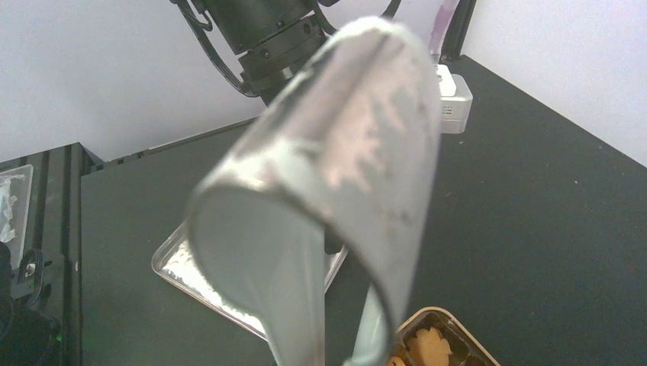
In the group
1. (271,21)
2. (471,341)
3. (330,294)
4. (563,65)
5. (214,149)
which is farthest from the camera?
(563,65)

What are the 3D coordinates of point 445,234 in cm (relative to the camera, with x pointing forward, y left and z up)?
(38.7, -14.8, -5.9)

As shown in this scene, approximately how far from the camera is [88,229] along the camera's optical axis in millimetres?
399

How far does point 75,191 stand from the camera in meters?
0.438

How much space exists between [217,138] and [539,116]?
0.522 m

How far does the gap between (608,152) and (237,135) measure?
55.2 centimetres

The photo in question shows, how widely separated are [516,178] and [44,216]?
61.3 cm

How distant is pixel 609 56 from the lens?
475mm

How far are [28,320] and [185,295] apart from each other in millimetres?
127

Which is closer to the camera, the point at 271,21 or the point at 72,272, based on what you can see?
the point at 271,21

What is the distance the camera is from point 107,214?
41.4 centimetres

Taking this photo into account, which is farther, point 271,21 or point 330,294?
point 330,294

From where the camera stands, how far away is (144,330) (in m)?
0.320

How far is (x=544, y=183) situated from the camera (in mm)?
438

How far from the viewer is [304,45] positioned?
18.6 cm

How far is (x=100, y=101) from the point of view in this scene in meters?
0.477

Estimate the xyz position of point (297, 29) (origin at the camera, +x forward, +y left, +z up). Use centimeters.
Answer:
(18.2, 1.2, 8.6)

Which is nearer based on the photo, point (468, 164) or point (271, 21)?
point (271, 21)

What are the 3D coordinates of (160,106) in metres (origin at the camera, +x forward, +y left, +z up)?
(0.521, 0.252, 0.123)

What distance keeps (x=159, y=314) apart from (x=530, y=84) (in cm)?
68.4

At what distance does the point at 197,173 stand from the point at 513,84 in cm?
59.6

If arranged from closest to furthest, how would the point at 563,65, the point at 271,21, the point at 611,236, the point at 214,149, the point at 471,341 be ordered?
the point at 271,21, the point at 471,341, the point at 611,236, the point at 214,149, the point at 563,65

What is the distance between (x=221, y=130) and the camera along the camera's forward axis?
539mm
